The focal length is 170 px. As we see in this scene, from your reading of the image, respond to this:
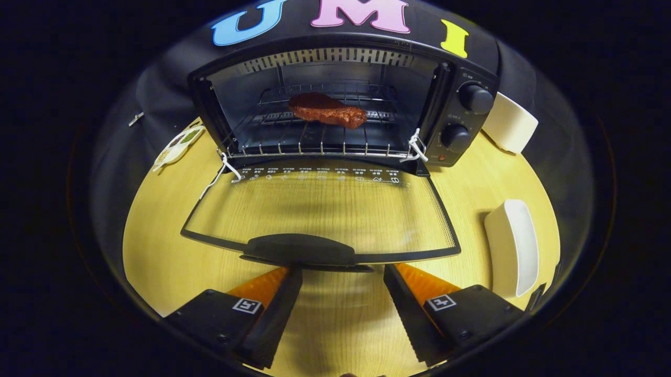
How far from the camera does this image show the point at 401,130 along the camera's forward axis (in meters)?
0.219

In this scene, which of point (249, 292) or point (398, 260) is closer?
point (249, 292)

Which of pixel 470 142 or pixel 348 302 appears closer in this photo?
pixel 348 302

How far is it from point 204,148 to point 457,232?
47.0cm

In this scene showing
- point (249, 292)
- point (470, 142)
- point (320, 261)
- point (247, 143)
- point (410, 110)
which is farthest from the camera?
point (247, 143)

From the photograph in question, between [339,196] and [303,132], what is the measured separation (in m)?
0.131

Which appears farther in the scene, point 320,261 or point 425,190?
point 425,190

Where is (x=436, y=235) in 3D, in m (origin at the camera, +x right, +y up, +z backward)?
(0.105, -0.050, -0.161)

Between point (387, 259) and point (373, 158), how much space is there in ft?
0.444

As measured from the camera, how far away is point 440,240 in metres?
0.157

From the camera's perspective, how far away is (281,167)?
222mm

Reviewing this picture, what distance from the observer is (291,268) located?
12.9 centimetres

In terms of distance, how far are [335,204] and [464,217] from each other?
6.55 inches

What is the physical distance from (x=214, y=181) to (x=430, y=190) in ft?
0.989

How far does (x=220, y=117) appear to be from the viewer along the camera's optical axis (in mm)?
146

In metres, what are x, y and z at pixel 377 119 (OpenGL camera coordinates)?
(0.058, 0.138, -0.240)

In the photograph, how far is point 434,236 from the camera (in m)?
0.161

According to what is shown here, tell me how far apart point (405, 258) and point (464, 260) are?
0.086 m

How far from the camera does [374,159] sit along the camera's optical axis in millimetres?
206

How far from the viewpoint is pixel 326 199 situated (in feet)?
0.640

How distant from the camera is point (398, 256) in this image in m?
0.135

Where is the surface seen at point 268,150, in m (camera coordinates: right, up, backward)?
(-0.089, 0.064, -0.192)

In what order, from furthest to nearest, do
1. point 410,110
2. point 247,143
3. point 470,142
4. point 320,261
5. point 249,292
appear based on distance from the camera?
point 247,143
point 410,110
point 470,142
point 320,261
point 249,292
